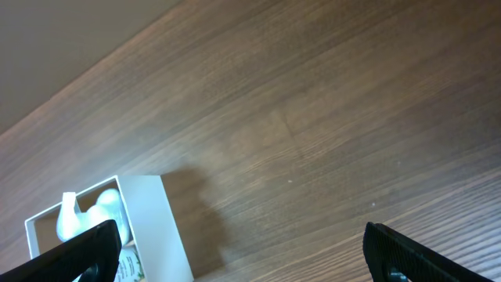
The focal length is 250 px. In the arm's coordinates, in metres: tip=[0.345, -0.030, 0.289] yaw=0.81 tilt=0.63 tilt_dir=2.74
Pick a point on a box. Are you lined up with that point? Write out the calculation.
Box: at (155, 234)
Going straight down, the gripper lands at: (298, 193)
Gap right in the picture: about -0.205 m
Gap up in the picture: about -0.061 m
Picture right, in the arm's axes = (cos(yaw), sin(yaw)) = (cos(0.81), sin(0.81)) = (0.689, 0.724)
Picture up, in the arm's axes = (-sin(yaw), cos(yaw)) = (-0.724, 0.689)
Move = gap right * picture right + gap up * picture up = -0.205 * (0.689, 0.724) + (-0.061) * (-0.724, 0.689) = (-0.097, -0.190) m
Goal = tip + move = (0.345, -0.030) + (-0.097, -0.190) = (0.248, -0.220) m
Length of the move = sqrt((-0.097)^2 + (-0.190)^2) = 0.213 m
Lined up (within 0.02 m)? 0.213 >= 0.02, so no
